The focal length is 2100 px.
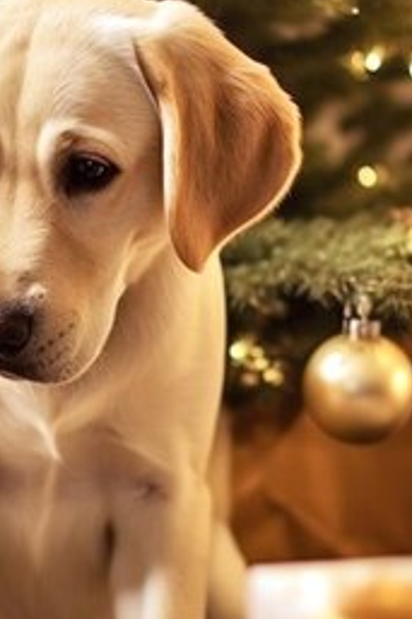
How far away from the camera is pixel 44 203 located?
1.87 meters

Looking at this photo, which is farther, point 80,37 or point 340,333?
point 340,333

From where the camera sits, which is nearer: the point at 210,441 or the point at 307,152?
the point at 210,441

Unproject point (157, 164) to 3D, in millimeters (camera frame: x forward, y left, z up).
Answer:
(1945, 45, 133)

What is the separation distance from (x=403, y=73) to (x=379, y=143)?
180 millimetres

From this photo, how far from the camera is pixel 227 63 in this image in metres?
1.96

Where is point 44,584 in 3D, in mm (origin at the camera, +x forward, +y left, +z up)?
(2122, 164, -280)

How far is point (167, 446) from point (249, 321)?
1.62 ft

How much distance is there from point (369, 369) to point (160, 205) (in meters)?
0.47

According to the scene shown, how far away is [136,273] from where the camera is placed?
199 cm

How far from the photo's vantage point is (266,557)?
2632mm

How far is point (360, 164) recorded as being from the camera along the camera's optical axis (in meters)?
2.87

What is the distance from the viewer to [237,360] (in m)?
2.49

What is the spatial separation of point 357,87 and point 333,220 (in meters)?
0.25

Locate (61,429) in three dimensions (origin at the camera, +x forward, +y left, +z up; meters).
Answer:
(2.00, 0.14, -0.12)

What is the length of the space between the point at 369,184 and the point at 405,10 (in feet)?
0.91

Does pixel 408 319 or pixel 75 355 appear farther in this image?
pixel 408 319

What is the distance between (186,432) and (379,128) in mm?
1042

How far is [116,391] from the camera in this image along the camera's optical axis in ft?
6.57

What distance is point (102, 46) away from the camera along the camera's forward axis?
1925 mm

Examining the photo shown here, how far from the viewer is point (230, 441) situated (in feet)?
8.41
